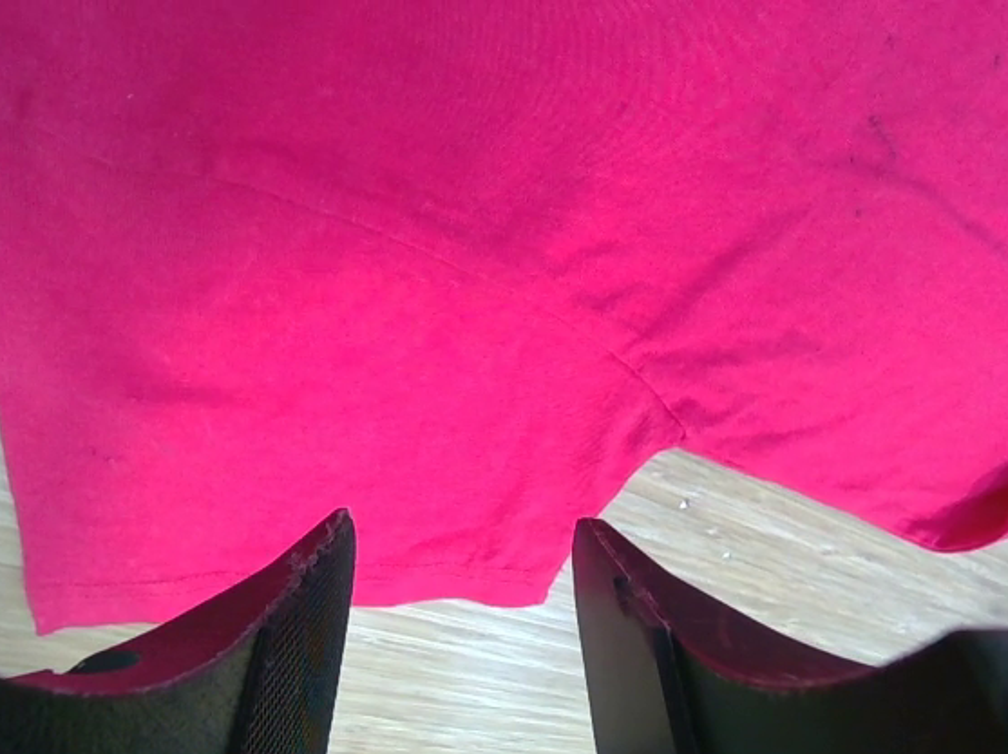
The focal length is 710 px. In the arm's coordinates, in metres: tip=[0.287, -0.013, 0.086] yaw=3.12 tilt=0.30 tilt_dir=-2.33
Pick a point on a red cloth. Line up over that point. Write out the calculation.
Red cloth: pixel (417, 263)
Spot straight below the gripper: (418, 348)
Error right in the image ≈ 0.000 m
Error up in the image ≈ 0.027 m
Image right, in the arm's axes = (cos(yaw), sin(yaw)) = (cos(3.12), sin(3.12)) = (-1.000, 0.022)
Image up, in the arm's axes = (-sin(yaw), cos(yaw)) = (-0.022, -1.000)
Move = error right × image right + error up × image up = 0.000 × (-1.000, 0.022) + 0.027 × (-0.022, -1.000) = (-0.001, -0.027) m
Goal = tip + move = (0.287, -0.013) + (-0.001, -0.027) = (0.286, -0.040) m
Length of the move = √((-0.001)² + (-0.027)²) = 0.027 m
Lined up before the move (within 0.02 m)? 0.027 ≥ 0.02, so no
